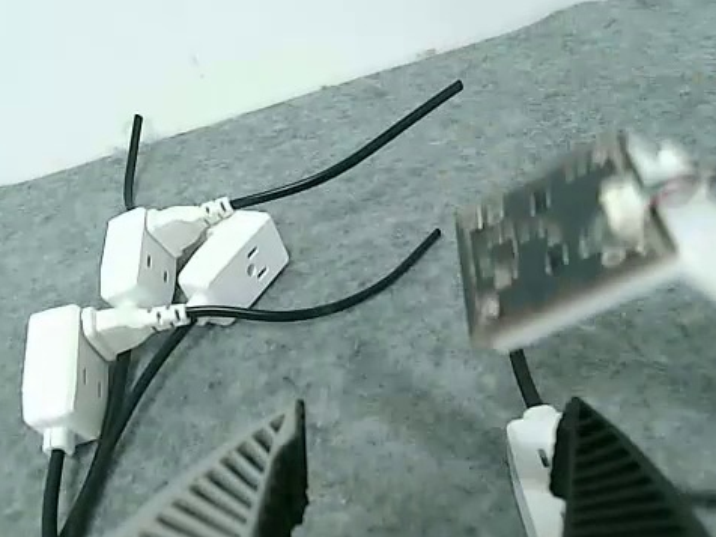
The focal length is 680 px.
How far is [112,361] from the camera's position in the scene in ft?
0.941

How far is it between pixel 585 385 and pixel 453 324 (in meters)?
0.059

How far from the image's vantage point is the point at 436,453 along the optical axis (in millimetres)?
231

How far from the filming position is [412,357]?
26.7 centimetres

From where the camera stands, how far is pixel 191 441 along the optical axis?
25.4cm

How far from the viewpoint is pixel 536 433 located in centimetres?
20.9

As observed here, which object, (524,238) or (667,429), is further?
(667,429)

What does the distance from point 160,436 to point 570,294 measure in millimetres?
188

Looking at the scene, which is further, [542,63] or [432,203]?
[542,63]

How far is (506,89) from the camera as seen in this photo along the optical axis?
41.7cm

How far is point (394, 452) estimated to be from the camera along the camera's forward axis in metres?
0.235

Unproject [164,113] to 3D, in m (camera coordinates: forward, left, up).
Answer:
(0.437, 0.122, 0.097)

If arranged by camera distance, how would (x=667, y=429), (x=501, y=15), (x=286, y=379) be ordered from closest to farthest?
(x=667, y=429)
(x=286, y=379)
(x=501, y=15)

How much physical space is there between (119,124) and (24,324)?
0.524ft

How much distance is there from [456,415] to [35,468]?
159 mm

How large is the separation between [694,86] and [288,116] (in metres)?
0.240

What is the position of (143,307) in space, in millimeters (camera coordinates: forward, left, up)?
(294, 92, -17)

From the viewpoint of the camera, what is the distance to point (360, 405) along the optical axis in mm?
253

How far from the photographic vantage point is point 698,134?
349 millimetres

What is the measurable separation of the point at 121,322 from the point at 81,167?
0.647 feet

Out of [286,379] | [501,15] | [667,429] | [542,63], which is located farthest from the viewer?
[501,15]

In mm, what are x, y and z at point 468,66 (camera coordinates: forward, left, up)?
(448, -72, 131)
